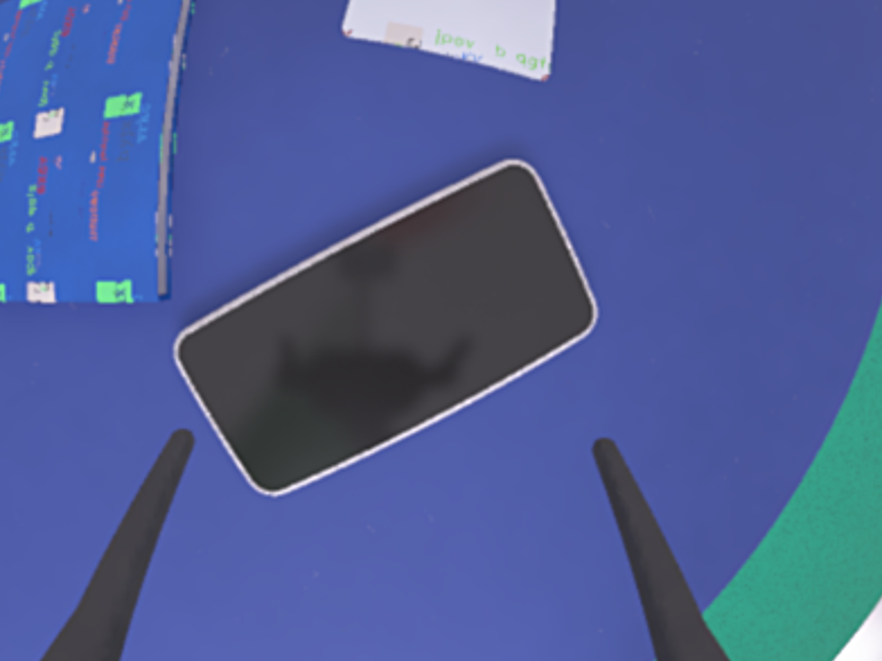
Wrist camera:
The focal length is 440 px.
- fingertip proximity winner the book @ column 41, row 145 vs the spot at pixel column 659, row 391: the spot at pixel column 659, row 391
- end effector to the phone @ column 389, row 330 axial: 6.7cm
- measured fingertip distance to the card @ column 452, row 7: 16.7cm
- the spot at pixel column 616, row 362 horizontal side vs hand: right
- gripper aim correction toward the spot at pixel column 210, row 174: left: 7.2cm / up: 3.5cm
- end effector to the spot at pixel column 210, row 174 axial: 9.6cm
